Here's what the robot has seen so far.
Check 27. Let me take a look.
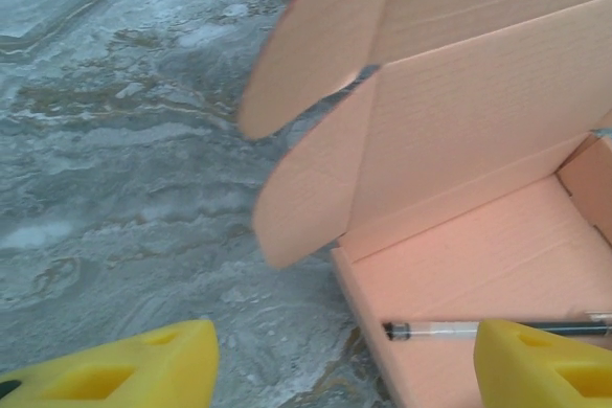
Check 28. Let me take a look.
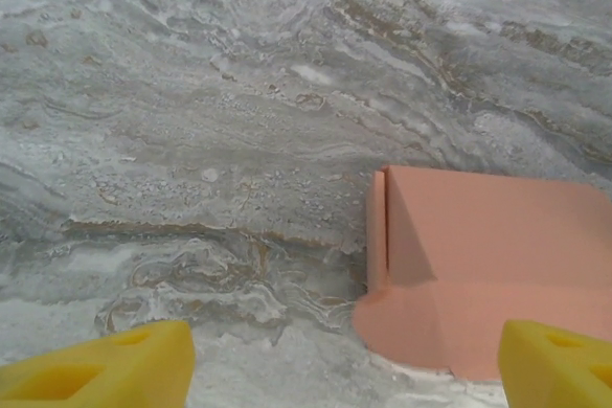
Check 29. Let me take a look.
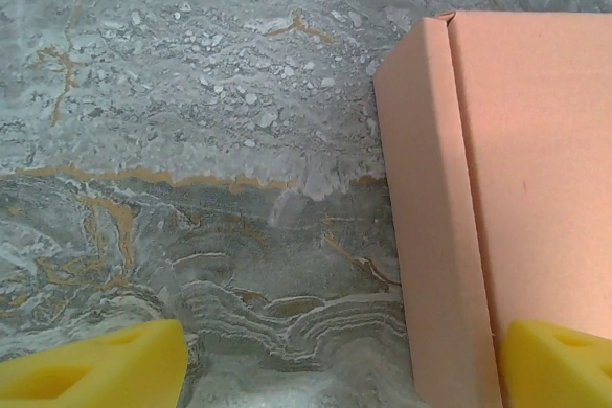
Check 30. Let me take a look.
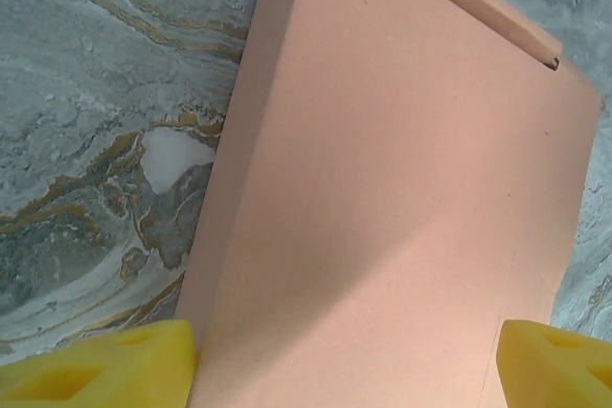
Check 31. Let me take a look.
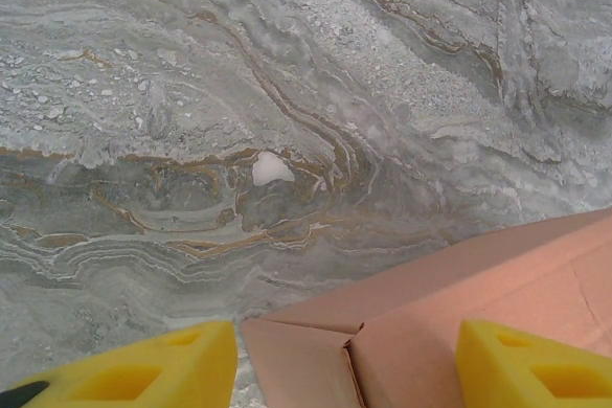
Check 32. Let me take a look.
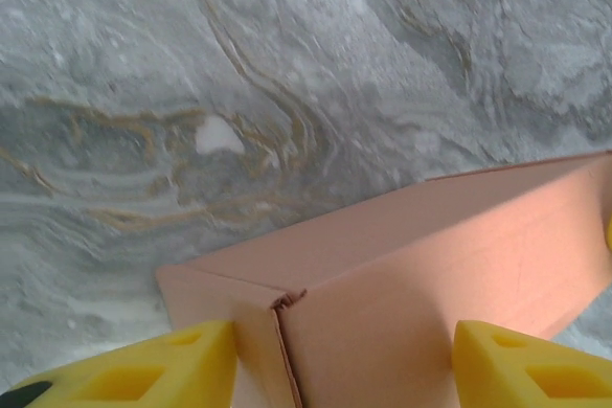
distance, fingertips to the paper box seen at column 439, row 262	29 millimetres
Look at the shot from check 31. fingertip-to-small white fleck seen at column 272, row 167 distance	131 millimetres
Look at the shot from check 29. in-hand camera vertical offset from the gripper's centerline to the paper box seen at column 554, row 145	up by 38 millimetres
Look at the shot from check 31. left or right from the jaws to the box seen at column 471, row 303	right
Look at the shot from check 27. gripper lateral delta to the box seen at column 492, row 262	right by 80 millimetres
